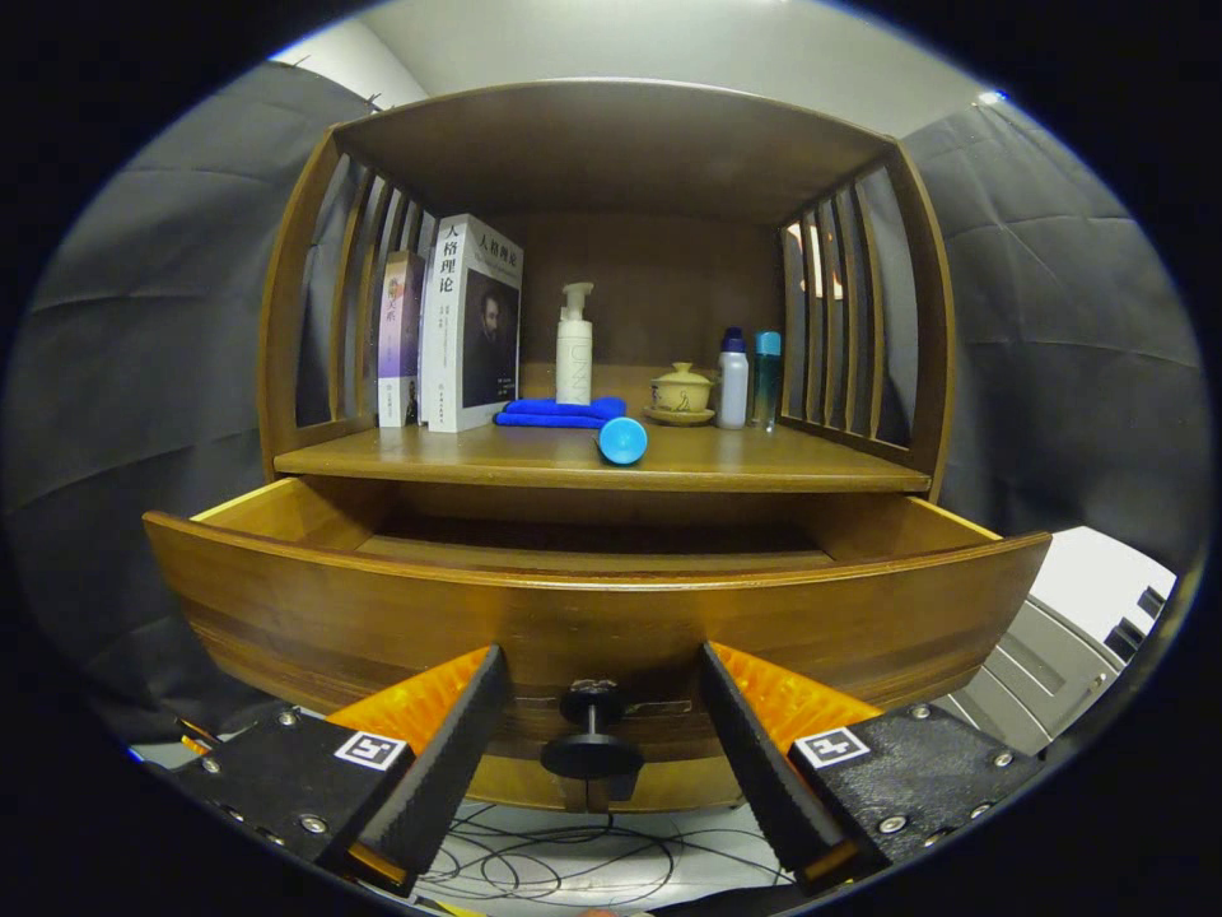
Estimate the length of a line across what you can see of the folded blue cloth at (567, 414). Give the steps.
True span ≈ 14.6 cm
Edges: (494, 417), (624, 412)
Apparent span = sqrt((624 - 494)^2 + (417 - 412)^2) = 130 px
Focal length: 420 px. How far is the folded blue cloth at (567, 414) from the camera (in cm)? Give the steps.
Distance = focal length * true span / apparent span = 420 * 14.6 / 130 = 47.2 cm
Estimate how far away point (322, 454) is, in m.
0.288
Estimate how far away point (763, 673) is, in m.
0.113
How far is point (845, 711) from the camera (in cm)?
7.8
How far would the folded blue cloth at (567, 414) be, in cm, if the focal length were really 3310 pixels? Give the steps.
Distance = focal length * true span / apparent span = 3310 * 14.6 / 130 = 371.7 cm
